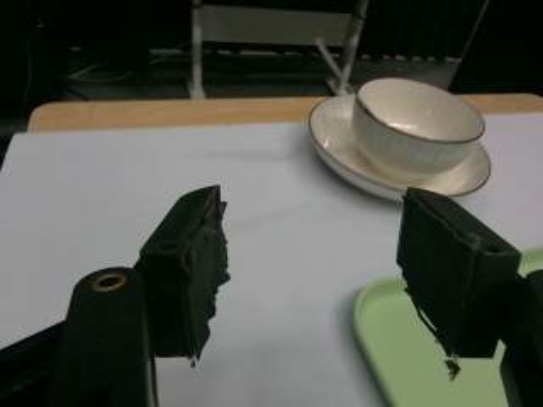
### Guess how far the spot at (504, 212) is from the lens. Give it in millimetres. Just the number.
348

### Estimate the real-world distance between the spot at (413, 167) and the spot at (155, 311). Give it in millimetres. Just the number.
280

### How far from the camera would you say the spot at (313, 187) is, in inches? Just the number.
13.2

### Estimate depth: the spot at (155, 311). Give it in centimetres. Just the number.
7.5

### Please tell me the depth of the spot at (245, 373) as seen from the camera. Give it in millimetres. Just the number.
204

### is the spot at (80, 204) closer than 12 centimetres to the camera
no

